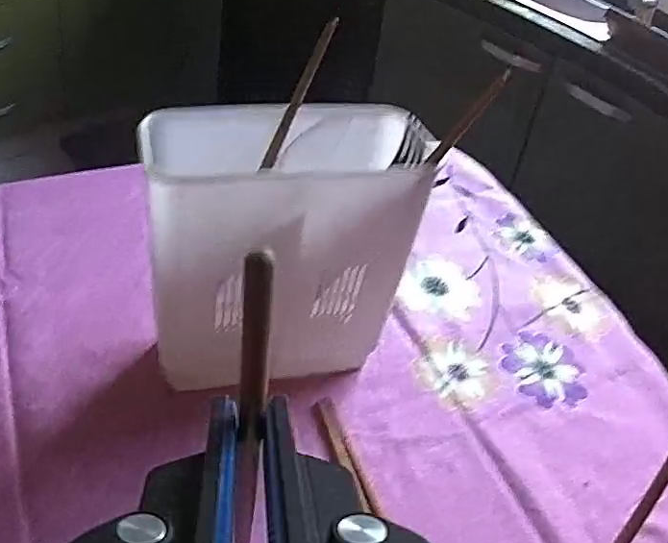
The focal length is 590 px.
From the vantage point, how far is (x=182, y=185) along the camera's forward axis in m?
0.24

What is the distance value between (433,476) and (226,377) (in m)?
0.14

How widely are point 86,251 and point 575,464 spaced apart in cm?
38.8

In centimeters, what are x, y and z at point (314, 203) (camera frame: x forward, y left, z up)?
(27.4, 0.9, 3.2)

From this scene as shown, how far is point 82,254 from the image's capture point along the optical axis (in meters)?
0.42

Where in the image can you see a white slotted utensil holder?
[282, 257]

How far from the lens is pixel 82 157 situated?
1.77m

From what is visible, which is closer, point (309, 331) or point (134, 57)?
point (309, 331)

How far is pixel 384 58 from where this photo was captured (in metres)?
1.21

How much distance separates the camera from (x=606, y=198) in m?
0.93

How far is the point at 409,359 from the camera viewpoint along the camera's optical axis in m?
0.40

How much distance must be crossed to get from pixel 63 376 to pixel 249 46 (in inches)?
55.44

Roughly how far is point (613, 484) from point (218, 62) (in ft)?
5.40

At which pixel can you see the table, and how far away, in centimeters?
(22,372), 33.4 centimeters

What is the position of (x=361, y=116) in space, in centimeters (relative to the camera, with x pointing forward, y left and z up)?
(31.8, -1.7, 8.5)

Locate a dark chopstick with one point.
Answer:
(255, 333)

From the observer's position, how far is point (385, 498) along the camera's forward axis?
32.1cm

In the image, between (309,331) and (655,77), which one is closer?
(309,331)

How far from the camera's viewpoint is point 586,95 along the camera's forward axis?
884 millimetres

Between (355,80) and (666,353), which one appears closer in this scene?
(666,353)
